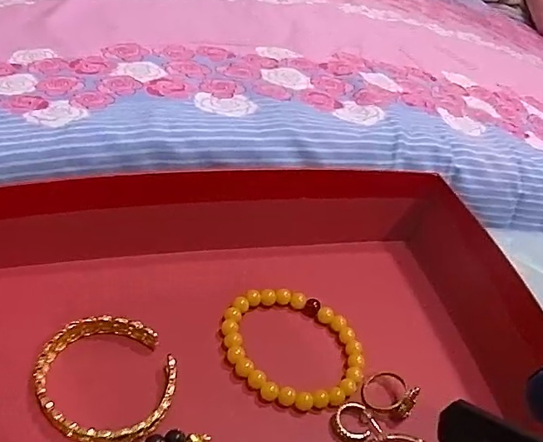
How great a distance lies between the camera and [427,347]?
236 mm

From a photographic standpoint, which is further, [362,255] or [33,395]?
[362,255]

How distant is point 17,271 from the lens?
22.5 cm

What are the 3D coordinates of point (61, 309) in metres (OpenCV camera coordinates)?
(-0.093, 0.038, 0.212)

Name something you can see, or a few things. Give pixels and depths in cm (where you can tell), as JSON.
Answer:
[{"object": "yellow bead bracelet", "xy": [292, 346]}, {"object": "pink floral pillow", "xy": [196, 72], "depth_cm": 36.2}, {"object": "gold cuff", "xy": [105, 388], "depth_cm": 18.6}]

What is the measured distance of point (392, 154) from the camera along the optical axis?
1.073 ft

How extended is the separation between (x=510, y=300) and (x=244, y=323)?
0.125 metres

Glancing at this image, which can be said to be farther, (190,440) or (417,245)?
(417,245)

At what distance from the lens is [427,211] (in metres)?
0.279

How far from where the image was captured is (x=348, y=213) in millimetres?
272

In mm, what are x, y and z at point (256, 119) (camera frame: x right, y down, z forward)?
(-7, -63, 315)

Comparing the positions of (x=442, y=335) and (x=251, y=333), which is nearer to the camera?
(x=251, y=333)

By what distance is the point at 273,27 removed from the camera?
1.598ft

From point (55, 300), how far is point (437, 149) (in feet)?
0.862

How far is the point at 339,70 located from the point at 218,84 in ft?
0.384

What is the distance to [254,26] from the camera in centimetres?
48.2

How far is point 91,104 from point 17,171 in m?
0.071

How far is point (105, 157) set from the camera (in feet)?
0.883
